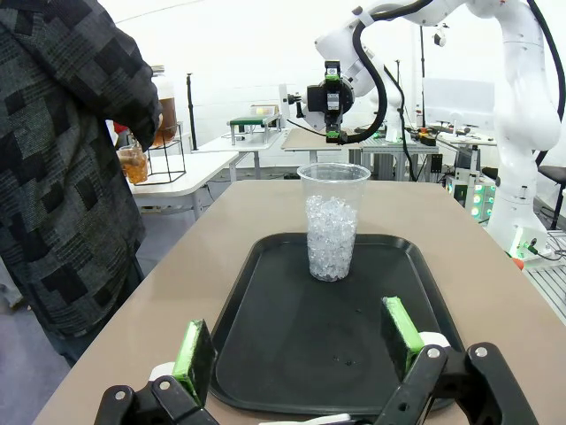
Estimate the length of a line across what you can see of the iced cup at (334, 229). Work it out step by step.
Actual size ≈ 15.7 cm
Edge pixels: (334, 164), (334, 281)
Size in the image = 281 - 164 = 117 px
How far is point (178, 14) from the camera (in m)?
3.24
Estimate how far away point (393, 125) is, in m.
2.31
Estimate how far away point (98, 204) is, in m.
0.44
